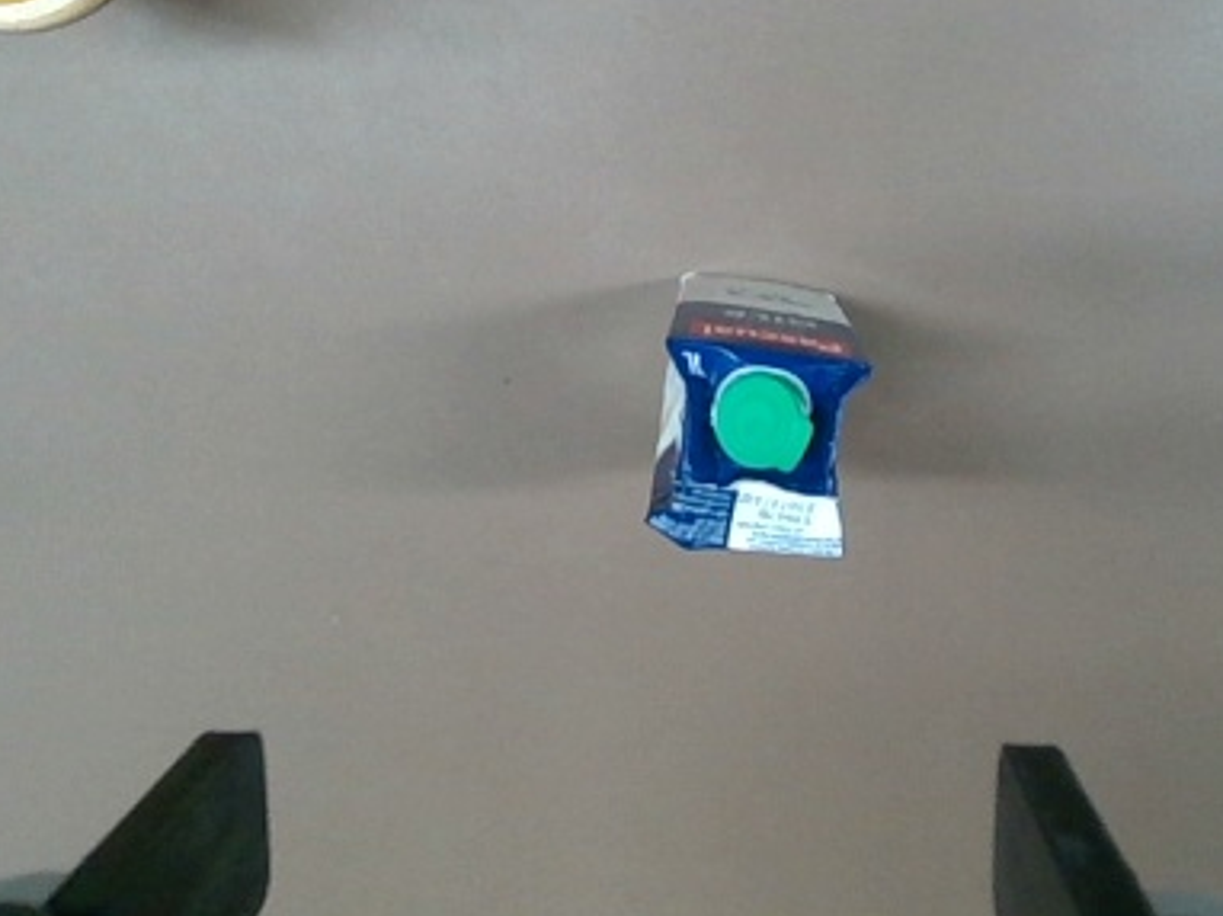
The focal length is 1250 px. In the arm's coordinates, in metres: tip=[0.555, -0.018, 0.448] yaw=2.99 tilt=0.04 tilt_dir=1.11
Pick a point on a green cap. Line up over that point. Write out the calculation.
Green cap: at (760, 411)
Going straight down, the gripper lands at: (691, 430)
Error right in the picture ≈ 0.024 m
Error up in the picture ≈ 0.009 m
Picture right, in the arm's axes = (cos(yaw), sin(yaw)) = (cos(2.99), sin(2.99)) = (-0.989, 0.151)
Picture up, in the arm's axes = (-sin(yaw), cos(yaw)) = (-0.151, -0.989)
Move = error right × picture right + error up × picture up = 0.024 × (-0.989, 0.151) + 0.009 × (-0.151, -0.989) = (-0.025, -0.005) m
Goal = tip + move = (0.555, -0.018) + (-0.025, -0.005) = (0.530, -0.023) m
Distance to move = √((-0.025)² + (-0.005)²) = 0.025 m
Lined up already (within 0.02 m)? 0.025 ≥ 0.02, so no
